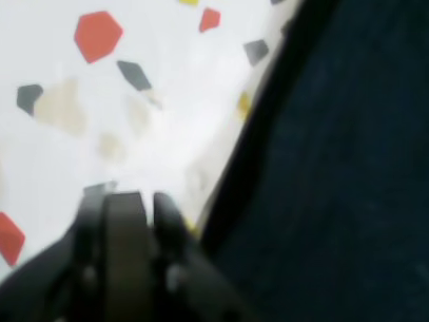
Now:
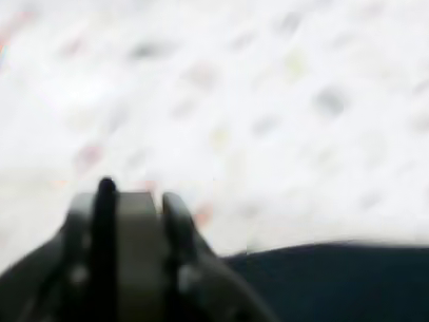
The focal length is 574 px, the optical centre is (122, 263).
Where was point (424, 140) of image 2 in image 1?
out of view
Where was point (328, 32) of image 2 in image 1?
out of view
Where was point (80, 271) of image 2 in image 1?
on the gripper
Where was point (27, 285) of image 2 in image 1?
on the gripper
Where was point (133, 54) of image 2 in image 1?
out of view
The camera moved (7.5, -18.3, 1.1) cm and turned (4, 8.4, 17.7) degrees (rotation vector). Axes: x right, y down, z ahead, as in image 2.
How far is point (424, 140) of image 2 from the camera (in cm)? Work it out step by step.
Match in image 1: out of view, so can't triangulate
Depth by eye ≈ 27.8 cm
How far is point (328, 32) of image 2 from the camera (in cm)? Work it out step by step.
Match in image 1: out of view, so can't triangulate
Depth by eye ≈ 26.4 cm
